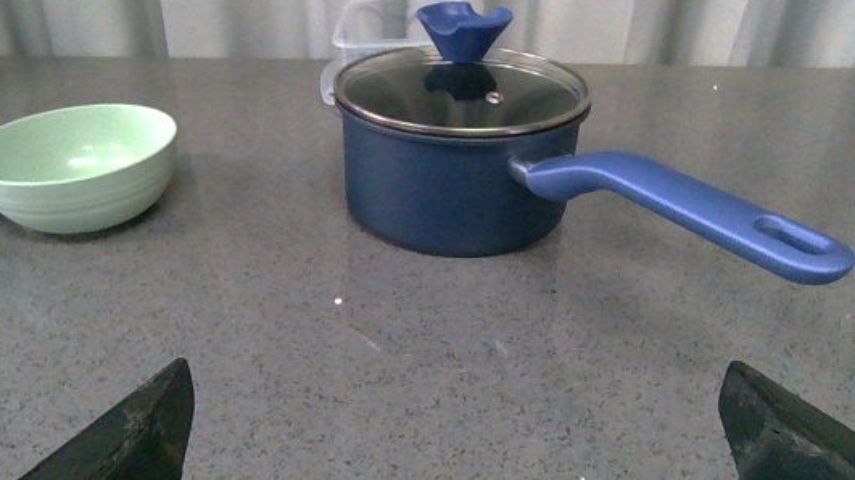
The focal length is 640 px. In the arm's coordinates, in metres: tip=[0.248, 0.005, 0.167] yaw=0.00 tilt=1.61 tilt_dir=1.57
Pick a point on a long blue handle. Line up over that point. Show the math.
Long blue handle: at (797, 253)
Spot straight below the gripper: below the image
Error right in the image ≈ 0.147 m
Error up in the image ≈ 0.136 m
Image right, in the arm's axes = (cos(yaw), sin(yaw)) = (cos(0.00), sin(0.00)) = (1.000, 0.000)
Image up, in the arm's axes = (-sin(yaw), cos(yaw)) = (0.000, 1.000)
Move = error right × image right + error up × image up = 0.147 × (1.000, 0.000) + 0.136 × (0.000, 1.000) = (0.147, 0.136) m
New position = tip + move = (0.248, 0.005) + (0.147, 0.136) = (0.395, 0.141) m
Length of the move = √(0.147² + 0.136²) = 0.200 m
Lined up already (within 0.02 m)? 0.200 ≥ 0.02, so no
